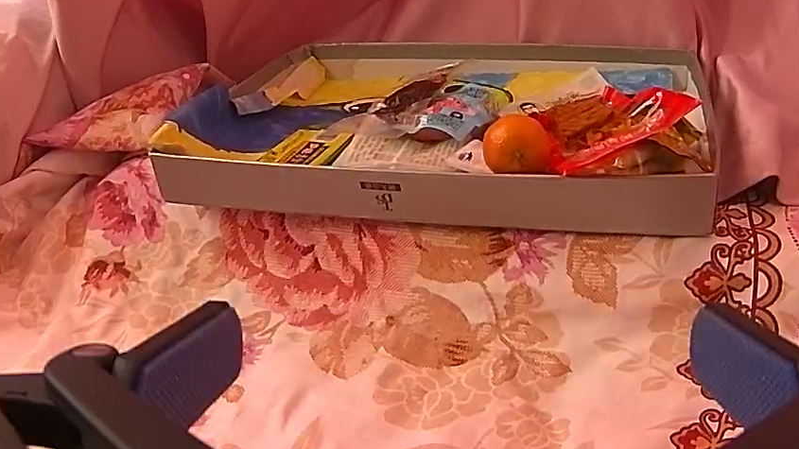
Operator: Which of the red crinkled packet seen at column 626, row 127 or the blue wrapper would come nearer the other if slid leftward in the camera's view?
Robot: the red crinkled packet
Operator: A person stands in front of the camera, facing it. Which of their hands, left or right, is farther from the blue wrapper?
Robot: left
